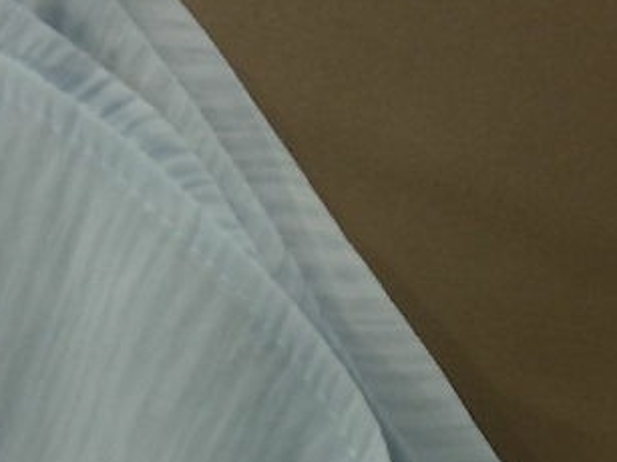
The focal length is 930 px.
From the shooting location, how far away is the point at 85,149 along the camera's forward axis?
17.0 cm

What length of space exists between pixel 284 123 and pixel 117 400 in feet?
0.195

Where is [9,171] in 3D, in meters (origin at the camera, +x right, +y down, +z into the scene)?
(-0.056, -0.011, 0.172)

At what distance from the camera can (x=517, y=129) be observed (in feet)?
0.547

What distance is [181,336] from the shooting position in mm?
165

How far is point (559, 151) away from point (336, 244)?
0.138 ft

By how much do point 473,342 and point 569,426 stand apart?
0.022 metres

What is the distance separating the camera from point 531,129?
0.166m

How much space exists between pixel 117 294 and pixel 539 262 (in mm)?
76

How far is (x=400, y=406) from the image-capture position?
161 mm

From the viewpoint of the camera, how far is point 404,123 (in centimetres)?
16.9

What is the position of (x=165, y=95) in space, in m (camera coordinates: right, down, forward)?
(-0.026, -0.025, 0.172)

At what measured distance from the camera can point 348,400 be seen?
16.0 centimetres

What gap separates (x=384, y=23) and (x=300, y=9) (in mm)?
16

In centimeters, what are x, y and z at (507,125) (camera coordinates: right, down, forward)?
(3.5, -1.9, 16.7)

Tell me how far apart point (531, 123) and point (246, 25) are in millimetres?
55

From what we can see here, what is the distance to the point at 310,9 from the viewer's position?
17.3 cm

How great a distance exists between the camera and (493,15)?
0.554ft
